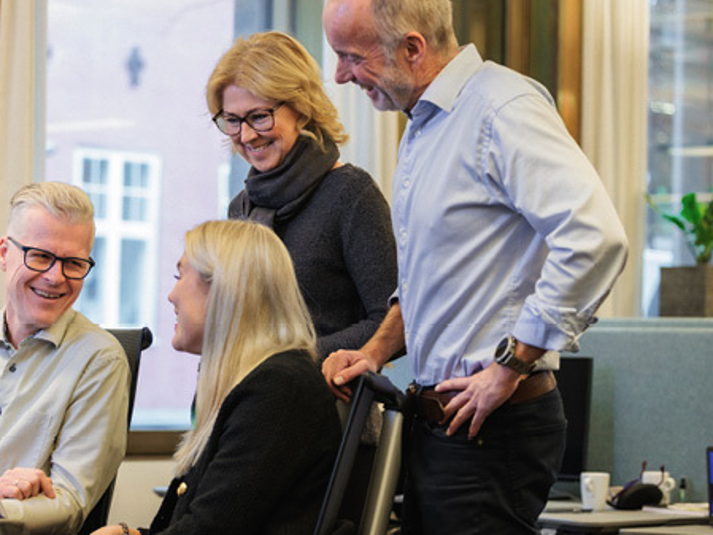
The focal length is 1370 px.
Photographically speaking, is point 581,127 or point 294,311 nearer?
point 294,311

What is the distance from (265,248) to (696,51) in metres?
6.39

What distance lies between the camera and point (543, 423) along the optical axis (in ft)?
7.03

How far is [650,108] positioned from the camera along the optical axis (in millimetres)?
7858

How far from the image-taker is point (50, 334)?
263cm

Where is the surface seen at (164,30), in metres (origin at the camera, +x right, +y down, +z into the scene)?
(-0.77, -0.95, 5.45)

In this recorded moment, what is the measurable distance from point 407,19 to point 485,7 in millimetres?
4639

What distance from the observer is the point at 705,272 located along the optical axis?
6752 millimetres

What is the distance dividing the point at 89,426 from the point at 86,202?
46 centimetres

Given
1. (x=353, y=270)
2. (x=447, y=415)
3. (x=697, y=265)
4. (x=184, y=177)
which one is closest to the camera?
(x=447, y=415)

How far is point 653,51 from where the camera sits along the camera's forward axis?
7.91 meters

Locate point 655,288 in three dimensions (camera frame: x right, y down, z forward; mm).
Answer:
(1663, 115, 7732)

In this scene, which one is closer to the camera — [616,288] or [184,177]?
[184,177]

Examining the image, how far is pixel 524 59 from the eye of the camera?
6877mm

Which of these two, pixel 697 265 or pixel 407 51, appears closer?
pixel 407 51

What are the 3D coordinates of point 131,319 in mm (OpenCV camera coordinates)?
(-879, 205, 5325)

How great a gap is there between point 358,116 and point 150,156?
953mm

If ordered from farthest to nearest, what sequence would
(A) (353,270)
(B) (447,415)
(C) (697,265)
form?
(C) (697,265), (A) (353,270), (B) (447,415)

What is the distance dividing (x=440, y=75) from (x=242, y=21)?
3561 mm

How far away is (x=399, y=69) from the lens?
225 centimetres

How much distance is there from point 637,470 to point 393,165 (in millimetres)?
1905

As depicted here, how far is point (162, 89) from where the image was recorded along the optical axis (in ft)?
17.8

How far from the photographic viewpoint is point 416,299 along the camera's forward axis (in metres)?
2.21
